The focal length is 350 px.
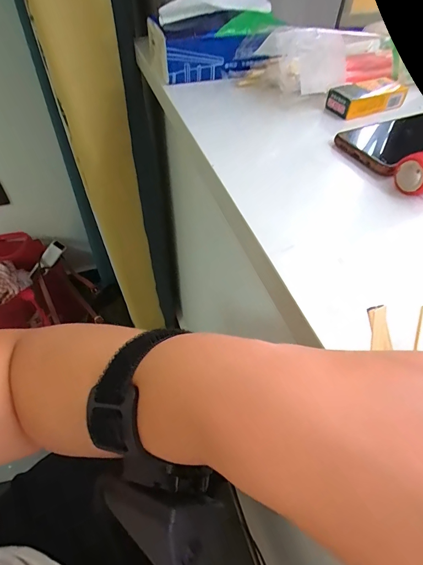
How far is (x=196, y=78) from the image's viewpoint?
1.520 feet

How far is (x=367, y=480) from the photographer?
0.339 feet

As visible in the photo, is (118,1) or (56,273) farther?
(56,273)

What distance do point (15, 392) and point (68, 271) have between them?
0.85 metres

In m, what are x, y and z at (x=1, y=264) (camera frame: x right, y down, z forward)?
(-0.556, -0.047, 0.921)

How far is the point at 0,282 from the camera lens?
2.991 ft

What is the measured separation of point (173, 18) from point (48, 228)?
873 millimetres

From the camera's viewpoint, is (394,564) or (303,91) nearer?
(394,564)

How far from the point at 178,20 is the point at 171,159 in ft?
1.04

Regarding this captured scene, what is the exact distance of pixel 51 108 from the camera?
79.9cm

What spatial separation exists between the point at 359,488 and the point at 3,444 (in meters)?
0.22

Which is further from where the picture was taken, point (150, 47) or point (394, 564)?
point (150, 47)

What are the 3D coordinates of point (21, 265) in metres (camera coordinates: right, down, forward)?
(-0.564, -0.051, 1.031)

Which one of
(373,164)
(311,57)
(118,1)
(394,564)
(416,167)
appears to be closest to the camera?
(394,564)

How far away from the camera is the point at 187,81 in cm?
46.0

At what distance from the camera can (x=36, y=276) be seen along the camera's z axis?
980mm

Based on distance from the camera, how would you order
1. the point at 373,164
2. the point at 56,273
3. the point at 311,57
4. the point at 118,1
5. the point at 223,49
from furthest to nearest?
1. the point at 56,273
2. the point at 118,1
3. the point at 223,49
4. the point at 311,57
5. the point at 373,164

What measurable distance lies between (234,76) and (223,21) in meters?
0.07

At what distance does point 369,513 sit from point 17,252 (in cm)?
107.0

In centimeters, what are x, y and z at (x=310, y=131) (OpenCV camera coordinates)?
(12.8, -19.6, 45.0)

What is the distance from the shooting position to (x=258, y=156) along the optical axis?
18.58 inches

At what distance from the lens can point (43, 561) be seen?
362 millimetres

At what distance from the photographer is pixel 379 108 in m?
0.42
